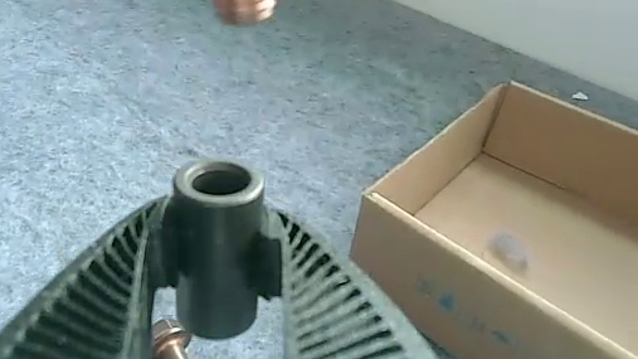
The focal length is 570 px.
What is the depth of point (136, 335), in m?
0.087
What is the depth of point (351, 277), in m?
0.097
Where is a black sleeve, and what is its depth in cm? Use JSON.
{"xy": [217, 241], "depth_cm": 10.7}
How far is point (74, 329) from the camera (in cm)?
8.5
